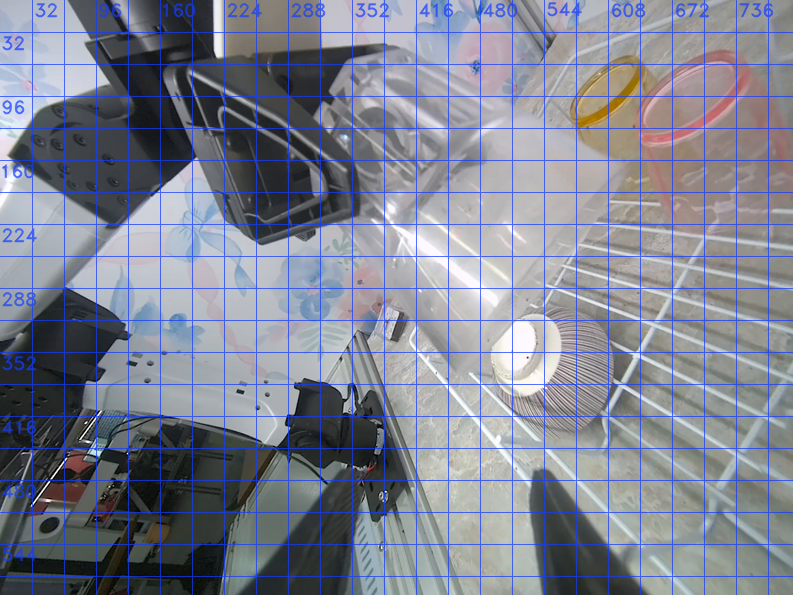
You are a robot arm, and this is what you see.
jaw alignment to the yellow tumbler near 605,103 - Right by 5.5 inches, up by 3.9 inches.
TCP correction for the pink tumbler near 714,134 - Right by 6.6 inches, up by 3.1 inches.
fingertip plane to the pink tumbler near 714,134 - 6.3 inches.
